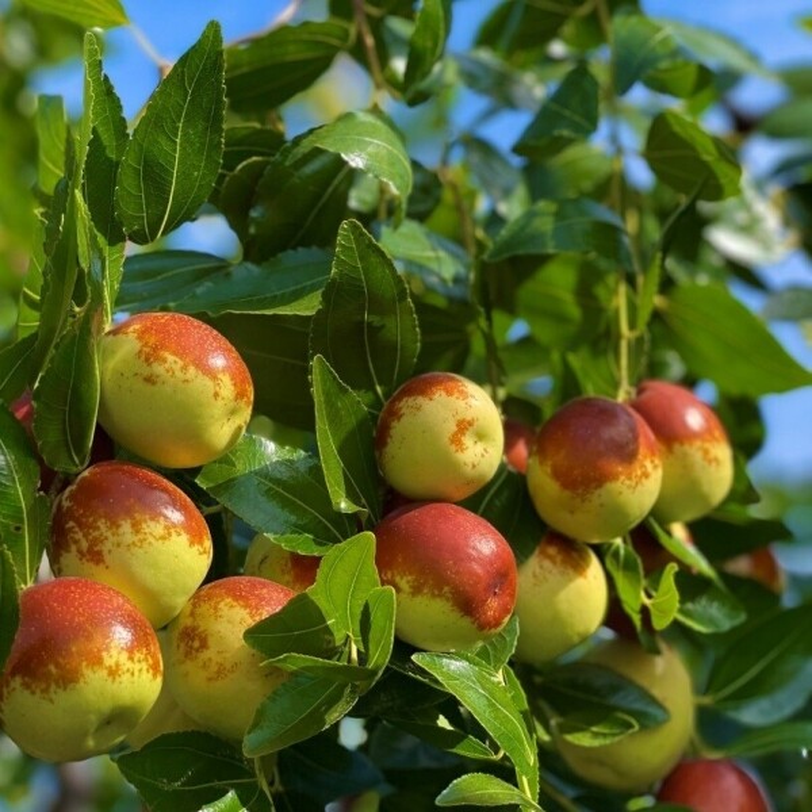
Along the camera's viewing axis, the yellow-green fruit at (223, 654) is 0.429 metres out.
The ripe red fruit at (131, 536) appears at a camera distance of 0.425 metres.
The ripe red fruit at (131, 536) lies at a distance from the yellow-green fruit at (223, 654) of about 0.031 metres.
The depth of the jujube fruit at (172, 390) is 0.439 metres.
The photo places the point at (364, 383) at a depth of 0.489 metres.
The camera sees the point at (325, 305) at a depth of 0.473 metres.
